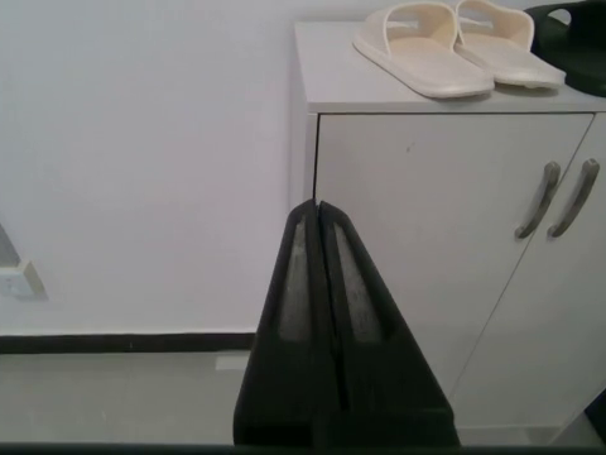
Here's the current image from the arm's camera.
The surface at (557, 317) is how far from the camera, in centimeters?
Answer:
46.4
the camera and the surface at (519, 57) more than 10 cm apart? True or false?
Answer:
True.
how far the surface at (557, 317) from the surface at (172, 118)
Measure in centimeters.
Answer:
51.8
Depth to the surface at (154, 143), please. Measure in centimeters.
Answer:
53.9
